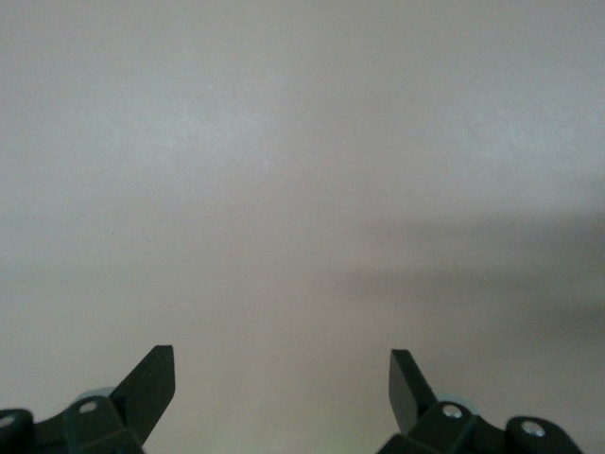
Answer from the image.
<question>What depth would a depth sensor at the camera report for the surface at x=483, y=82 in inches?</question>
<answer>20.7 inches</answer>
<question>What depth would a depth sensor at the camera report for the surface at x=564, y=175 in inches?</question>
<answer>21.4 inches</answer>
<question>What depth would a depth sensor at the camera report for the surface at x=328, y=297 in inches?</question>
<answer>23.0 inches</answer>
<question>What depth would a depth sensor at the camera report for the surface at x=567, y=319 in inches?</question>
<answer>22.8 inches</answer>
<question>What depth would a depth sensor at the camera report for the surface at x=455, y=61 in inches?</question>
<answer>20.6 inches</answer>
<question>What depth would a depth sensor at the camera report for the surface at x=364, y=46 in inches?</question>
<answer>20.6 inches</answer>
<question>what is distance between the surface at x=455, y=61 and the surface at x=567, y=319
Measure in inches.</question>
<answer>17.2 inches</answer>
